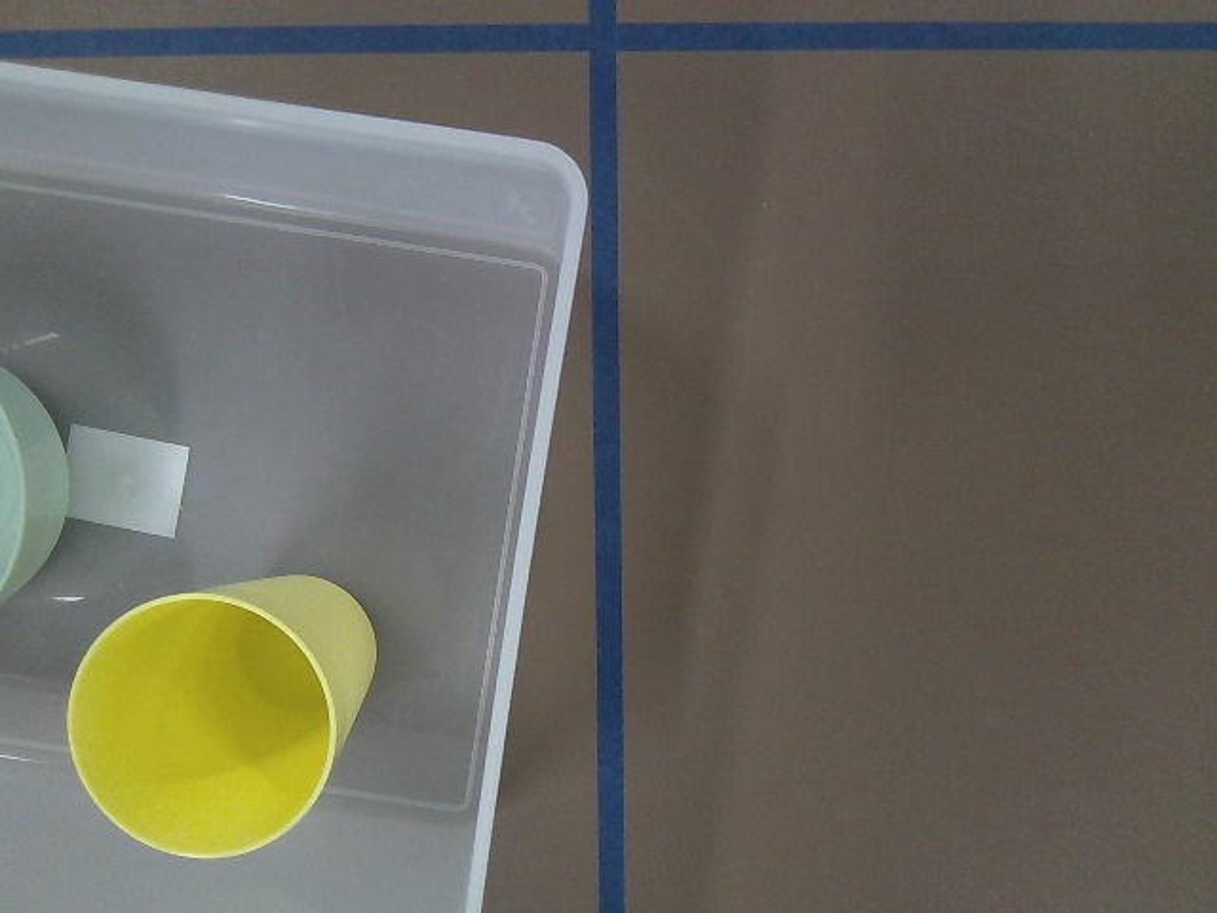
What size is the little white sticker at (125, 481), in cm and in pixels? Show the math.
Actual size: about 4.2 cm
Opposite edges: (71, 471), (181, 493)
Apparent size = sqrt((181 - 71)^2 + (493 - 471)^2) = 112 px
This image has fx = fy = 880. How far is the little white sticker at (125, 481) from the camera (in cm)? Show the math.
Depth = focal length * actual size / apparent size = 880 * 4.2 / 112 = 33.0 cm
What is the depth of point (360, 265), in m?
0.324
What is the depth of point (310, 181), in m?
0.287
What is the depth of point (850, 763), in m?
0.334
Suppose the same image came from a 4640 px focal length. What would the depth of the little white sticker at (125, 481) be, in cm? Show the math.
Depth = focal length * actual size / apparent size = 4640 * 4.2 / 112 = 174.0 cm
